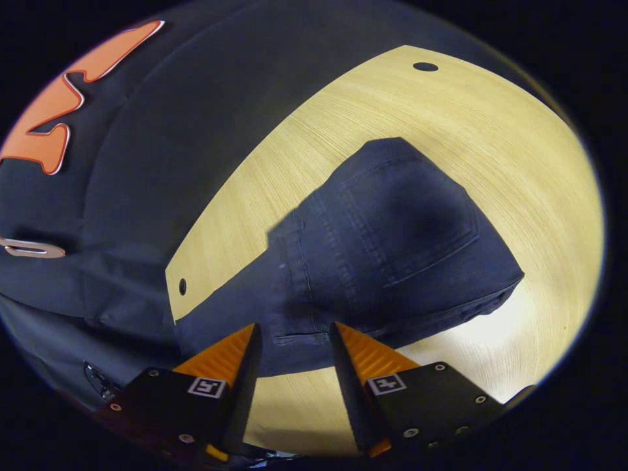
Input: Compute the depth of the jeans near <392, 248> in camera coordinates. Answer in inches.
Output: 7.6 inches
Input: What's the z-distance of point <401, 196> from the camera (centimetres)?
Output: 19.6 centimetres
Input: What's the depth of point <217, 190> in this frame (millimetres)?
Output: 454 millimetres
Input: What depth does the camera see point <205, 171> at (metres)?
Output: 0.381 metres
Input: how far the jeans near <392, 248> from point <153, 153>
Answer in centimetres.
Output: 40.2 centimetres
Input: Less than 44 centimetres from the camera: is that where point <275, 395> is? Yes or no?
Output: yes
